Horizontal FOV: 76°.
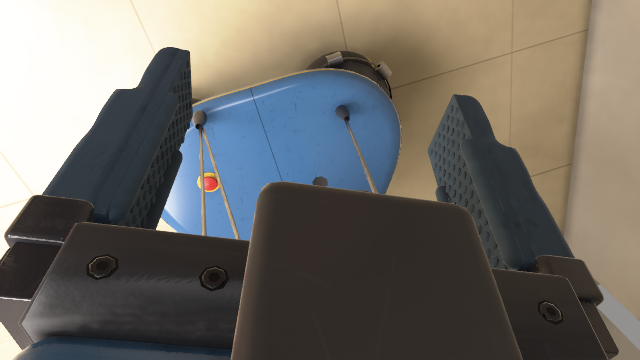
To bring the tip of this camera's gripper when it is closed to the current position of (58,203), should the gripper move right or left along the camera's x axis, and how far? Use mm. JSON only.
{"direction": "left", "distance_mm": 53}

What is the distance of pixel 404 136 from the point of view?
1208mm

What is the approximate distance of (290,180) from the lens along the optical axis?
895 mm

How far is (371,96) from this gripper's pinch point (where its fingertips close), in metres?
0.700

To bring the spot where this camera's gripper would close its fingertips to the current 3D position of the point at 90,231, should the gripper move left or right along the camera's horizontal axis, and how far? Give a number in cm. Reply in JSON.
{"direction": "left", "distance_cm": 3.9}

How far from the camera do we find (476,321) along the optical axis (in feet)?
0.150

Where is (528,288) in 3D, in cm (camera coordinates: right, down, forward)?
(4.0, 2.1, 7.8)

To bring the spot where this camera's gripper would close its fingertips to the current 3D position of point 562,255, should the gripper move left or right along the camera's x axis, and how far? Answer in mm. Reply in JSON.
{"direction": "right", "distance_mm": 59}

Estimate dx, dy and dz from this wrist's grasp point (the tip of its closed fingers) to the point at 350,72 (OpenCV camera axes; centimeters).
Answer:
(6.1, -18.7, 66.7)

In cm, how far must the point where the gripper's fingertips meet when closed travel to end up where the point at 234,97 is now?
66.8

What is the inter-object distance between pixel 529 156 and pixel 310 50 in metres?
0.810

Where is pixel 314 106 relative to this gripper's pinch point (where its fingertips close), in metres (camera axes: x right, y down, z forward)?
(-0.011, -0.118, 0.663)

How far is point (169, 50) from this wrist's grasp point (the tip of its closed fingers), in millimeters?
56

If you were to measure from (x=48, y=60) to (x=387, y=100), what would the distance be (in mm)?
769

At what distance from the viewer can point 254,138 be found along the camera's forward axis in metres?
0.829

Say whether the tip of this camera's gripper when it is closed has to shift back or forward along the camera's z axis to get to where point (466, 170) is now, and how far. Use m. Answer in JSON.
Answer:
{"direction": "back", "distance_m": 0.023}

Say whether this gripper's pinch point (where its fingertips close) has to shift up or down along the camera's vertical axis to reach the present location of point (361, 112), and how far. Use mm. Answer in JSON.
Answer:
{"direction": "up", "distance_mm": 111}

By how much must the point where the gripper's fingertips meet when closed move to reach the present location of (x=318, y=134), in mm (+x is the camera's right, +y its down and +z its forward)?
(-3, -66, 696)

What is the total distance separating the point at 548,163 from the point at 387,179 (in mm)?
741

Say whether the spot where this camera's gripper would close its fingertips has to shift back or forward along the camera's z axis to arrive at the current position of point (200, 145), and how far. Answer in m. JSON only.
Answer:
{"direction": "forward", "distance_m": 0.565}
